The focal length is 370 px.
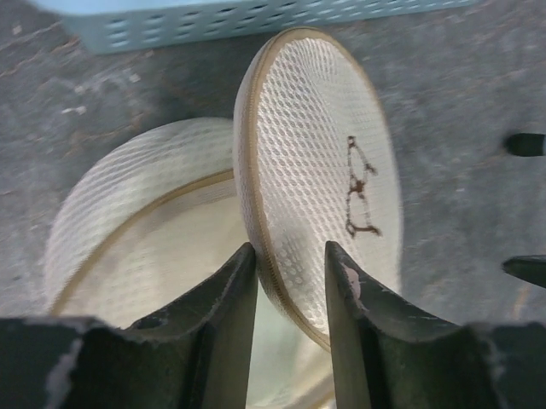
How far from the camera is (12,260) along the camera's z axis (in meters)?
0.189

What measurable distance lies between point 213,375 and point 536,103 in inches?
14.21

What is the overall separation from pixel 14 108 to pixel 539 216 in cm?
39.7

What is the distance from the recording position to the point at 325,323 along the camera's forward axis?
0.152 metres

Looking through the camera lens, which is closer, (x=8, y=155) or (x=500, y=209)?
(x=8, y=155)

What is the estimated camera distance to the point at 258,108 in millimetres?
142

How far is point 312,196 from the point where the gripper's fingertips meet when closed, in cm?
2.7

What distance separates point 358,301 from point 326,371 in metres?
0.126

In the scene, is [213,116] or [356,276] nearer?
[356,276]

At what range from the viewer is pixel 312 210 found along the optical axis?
159mm

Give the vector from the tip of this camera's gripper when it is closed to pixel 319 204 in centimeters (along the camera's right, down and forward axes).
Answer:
(1.4, -1.9, 1.4)

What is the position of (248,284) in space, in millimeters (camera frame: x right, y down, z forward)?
(-7, 24, 113)

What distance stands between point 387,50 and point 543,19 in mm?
170

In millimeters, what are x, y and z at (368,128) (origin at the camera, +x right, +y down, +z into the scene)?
(55, -43, 206)

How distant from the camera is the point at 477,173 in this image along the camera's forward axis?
29.0 cm

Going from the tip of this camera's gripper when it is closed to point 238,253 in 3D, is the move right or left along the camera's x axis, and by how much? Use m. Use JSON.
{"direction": "left", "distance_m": 0.019}

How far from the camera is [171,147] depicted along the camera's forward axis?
0.176 meters

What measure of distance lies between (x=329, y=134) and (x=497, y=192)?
207 millimetres

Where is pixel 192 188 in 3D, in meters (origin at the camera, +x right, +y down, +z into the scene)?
(-0.036, -0.007, 0.167)

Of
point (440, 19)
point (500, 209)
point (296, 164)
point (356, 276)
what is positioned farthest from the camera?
point (500, 209)

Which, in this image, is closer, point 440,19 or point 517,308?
point 440,19

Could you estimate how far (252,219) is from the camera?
13.7 centimetres

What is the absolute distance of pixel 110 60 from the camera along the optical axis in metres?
0.195

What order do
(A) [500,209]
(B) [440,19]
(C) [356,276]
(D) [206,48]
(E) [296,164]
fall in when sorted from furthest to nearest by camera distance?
(A) [500,209], (B) [440,19], (D) [206,48], (E) [296,164], (C) [356,276]

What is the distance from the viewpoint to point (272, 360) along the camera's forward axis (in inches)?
7.04

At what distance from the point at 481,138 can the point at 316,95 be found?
7.45 inches

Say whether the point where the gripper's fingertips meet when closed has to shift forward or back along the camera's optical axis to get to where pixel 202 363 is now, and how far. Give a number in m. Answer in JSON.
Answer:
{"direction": "back", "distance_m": 0.094}
